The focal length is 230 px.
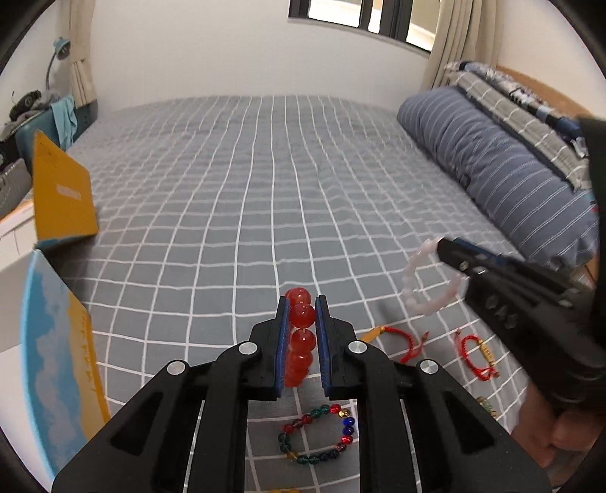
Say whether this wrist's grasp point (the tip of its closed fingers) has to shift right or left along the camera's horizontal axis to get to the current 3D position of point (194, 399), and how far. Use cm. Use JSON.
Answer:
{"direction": "left", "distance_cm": 3.4}

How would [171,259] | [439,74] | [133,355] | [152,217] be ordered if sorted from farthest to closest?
[439,74], [152,217], [171,259], [133,355]

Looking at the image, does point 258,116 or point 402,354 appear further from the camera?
point 258,116

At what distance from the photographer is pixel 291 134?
2.200 ft

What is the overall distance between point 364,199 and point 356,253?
0.552 feet

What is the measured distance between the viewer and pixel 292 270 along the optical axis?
29.2cm

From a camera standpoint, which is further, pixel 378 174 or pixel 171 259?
pixel 378 174

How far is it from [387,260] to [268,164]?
0.349m

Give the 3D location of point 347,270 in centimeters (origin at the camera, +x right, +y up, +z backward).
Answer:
(6.0, -2.9, -29.9)

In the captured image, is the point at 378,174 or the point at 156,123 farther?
the point at 156,123

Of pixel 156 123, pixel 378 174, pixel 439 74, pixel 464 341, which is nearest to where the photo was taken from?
pixel 464 341

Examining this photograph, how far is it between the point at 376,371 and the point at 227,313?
20.3 cm

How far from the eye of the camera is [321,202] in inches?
16.47

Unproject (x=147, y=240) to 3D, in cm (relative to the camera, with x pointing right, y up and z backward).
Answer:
(-23.1, 1.2, -29.5)

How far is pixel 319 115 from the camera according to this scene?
0.772m

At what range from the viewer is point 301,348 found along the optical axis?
0.378 feet

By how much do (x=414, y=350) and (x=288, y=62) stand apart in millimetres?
1092

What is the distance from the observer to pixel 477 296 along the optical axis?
0.082m

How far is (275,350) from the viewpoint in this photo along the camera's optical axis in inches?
2.98

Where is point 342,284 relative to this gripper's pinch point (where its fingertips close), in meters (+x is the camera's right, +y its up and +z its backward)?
(0.052, -0.009, -0.151)

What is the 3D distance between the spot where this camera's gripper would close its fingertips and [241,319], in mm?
125

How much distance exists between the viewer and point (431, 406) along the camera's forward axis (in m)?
0.044

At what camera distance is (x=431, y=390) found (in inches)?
1.98

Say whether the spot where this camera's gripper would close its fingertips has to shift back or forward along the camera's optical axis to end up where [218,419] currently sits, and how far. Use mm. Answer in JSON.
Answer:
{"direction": "back", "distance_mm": 87}

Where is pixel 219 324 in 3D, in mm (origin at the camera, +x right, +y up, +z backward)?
(-85, -78, -223)

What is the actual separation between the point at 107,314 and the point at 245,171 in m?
0.389

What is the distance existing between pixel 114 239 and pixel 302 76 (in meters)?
0.975
